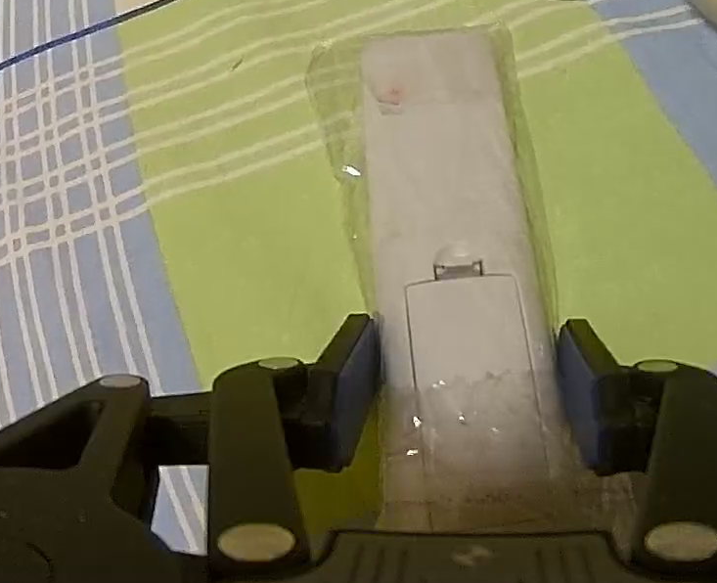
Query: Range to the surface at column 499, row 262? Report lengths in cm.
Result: It's about 16 centimeters away.
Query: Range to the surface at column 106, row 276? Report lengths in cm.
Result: It's about 19 centimeters away.
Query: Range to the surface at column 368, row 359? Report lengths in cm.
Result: It's about 14 centimeters away.
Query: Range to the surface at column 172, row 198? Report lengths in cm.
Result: It's about 20 centimeters away.
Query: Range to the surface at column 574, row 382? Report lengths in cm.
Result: It's about 13 centimeters away.
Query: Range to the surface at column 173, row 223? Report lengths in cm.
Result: It's about 19 centimeters away.
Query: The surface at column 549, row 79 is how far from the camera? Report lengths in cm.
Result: 20 centimeters from the camera.
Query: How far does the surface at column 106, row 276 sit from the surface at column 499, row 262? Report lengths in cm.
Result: That's roughly 11 centimeters.
